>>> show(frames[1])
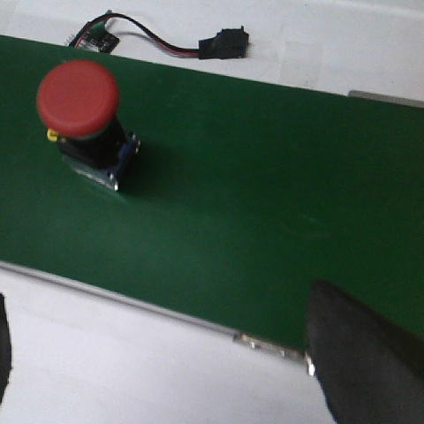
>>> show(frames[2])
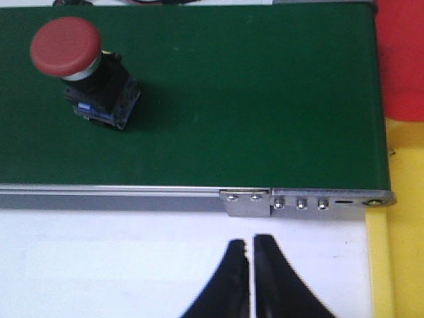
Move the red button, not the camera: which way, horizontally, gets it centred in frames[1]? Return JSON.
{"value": "right"}
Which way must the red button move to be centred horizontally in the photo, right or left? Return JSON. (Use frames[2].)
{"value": "right"}
